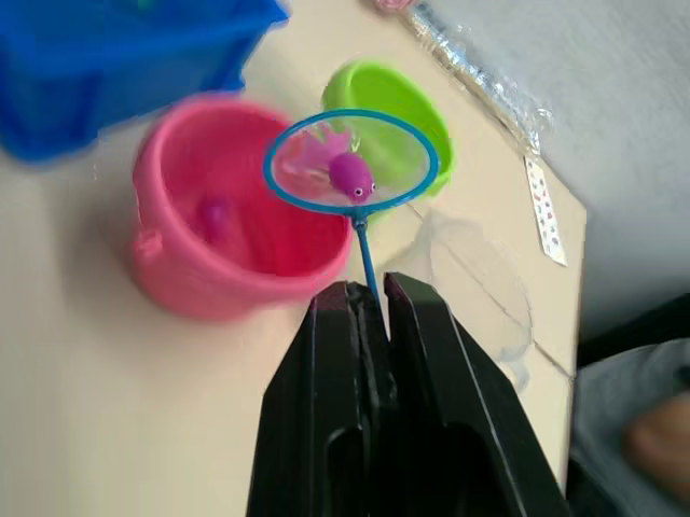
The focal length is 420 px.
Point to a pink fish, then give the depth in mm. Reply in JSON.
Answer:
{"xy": [347, 173], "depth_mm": 188}

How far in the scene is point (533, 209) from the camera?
63.6 centimetres

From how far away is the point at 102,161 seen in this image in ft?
0.88

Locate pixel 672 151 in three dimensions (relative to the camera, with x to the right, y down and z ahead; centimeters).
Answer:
(56.6, -17.7, 72.3)

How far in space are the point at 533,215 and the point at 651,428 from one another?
521 millimetres

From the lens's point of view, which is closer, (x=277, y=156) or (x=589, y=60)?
(x=277, y=156)

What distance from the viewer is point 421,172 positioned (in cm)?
18.4

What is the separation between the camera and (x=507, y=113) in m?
0.70

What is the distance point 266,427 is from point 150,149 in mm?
167

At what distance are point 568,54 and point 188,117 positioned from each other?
2.303 feet

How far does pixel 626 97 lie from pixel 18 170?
82.4 centimetres

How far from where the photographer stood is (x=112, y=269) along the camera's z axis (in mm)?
247

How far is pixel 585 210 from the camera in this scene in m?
0.83

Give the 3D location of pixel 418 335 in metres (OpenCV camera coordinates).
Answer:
(0.012, 0.013, 0.067)

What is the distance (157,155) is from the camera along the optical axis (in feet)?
0.63

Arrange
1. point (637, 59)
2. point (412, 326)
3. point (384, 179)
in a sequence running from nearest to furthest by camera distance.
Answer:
point (412, 326), point (384, 179), point (637, 59)

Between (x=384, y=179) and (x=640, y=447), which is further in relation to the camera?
(x=640, y=447)

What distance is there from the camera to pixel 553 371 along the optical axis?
0.48 metres
